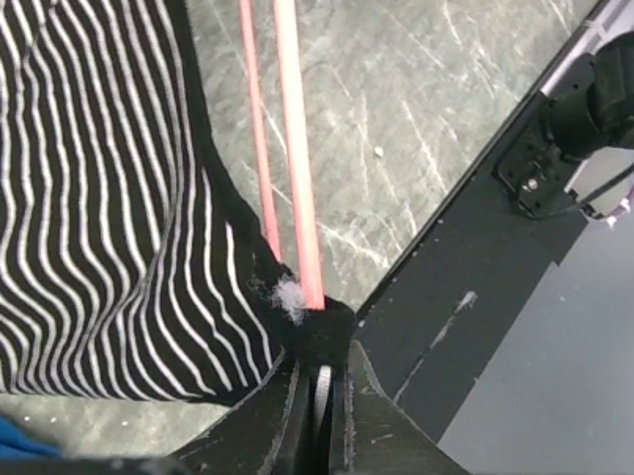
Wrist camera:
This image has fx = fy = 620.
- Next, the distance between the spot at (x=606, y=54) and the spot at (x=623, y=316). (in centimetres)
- 26.3 cm.
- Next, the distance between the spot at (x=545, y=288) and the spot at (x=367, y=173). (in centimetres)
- 20.7 cm.
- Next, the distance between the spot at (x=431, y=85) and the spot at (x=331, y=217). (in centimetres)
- 17.0 cm.
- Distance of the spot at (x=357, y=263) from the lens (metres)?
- 0.509 m.
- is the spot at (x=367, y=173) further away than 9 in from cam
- Yes.
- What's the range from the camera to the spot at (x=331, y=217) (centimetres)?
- 51.0 cm.
